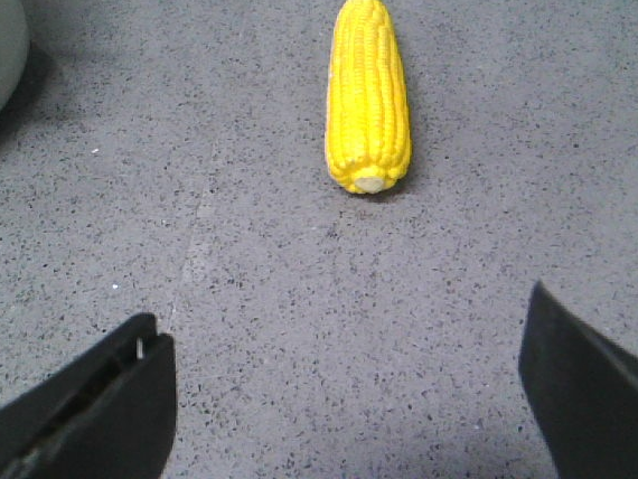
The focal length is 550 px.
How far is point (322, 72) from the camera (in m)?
0.407
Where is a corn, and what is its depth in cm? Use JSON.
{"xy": [367, 142], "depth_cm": 31.0}
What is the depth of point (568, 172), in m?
0.344
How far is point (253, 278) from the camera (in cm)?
31.0
